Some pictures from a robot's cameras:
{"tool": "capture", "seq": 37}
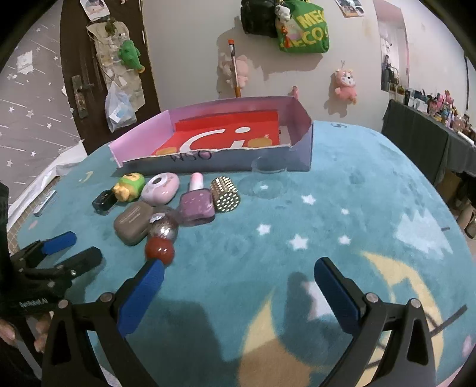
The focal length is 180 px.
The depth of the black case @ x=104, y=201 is 20.5 cm.
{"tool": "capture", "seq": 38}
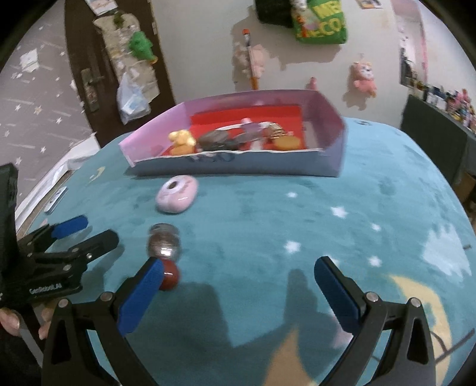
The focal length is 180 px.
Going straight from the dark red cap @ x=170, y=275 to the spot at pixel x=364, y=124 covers 45.7 cm.
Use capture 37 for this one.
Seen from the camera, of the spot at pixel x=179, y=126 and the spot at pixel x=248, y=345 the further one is the spot at pixel x=179, y=126.
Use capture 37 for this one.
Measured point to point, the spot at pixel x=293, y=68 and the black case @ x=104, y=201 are 128.4 cm apart.
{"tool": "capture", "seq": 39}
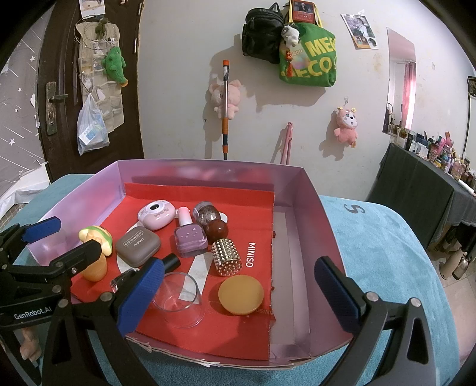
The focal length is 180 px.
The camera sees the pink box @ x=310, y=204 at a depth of 19.1 cm.
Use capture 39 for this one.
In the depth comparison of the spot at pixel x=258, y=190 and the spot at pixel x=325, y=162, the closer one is the spot at pixel x=258, y=190.
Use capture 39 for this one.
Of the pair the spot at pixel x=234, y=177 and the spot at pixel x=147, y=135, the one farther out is the spot at pixel x=147, y=135.
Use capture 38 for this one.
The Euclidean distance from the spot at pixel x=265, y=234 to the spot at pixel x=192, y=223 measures 7.4 cm.
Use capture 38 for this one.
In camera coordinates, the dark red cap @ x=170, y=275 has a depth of 12.1 cm.
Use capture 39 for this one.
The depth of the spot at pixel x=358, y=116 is 88.5 cm.
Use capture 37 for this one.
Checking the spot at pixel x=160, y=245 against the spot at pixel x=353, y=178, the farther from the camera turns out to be the spot at pixel x=353, y=178.
